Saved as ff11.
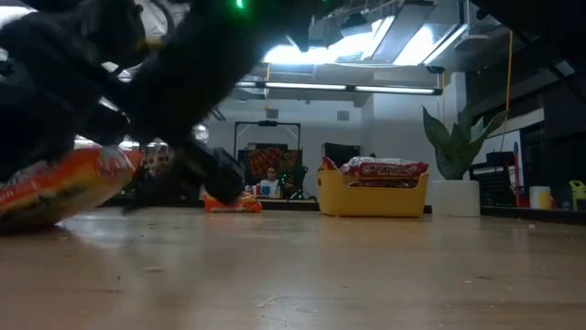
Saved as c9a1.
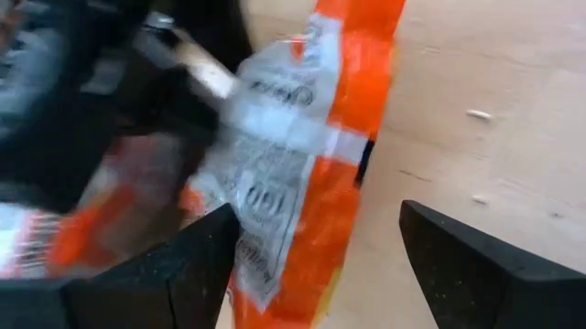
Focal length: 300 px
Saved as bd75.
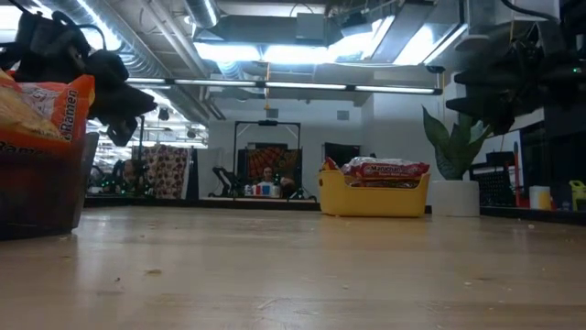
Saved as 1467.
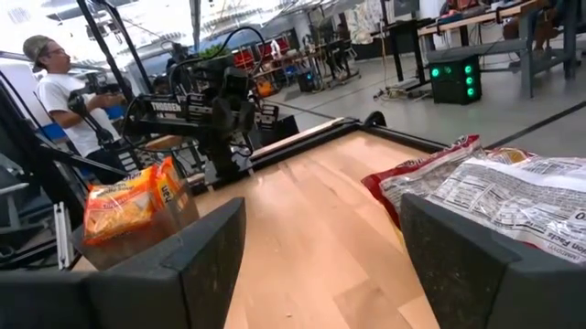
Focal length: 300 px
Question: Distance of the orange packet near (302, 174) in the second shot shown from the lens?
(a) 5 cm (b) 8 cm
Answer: b

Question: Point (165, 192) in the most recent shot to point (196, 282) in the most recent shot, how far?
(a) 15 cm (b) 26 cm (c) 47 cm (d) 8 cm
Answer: c

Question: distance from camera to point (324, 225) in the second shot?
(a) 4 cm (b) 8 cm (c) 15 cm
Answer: b

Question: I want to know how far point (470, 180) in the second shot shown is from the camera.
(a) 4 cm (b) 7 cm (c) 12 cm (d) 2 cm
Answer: c

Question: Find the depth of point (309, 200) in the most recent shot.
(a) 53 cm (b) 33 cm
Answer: a

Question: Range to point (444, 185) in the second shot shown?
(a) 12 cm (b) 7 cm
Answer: a

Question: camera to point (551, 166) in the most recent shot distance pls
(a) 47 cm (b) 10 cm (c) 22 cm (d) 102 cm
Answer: c

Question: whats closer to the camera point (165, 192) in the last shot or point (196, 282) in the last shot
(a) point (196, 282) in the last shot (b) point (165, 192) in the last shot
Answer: a

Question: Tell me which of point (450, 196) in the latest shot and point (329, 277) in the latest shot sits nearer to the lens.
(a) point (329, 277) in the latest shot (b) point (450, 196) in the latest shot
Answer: b

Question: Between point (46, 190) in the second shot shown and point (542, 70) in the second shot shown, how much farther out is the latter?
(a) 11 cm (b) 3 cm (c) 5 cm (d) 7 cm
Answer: b

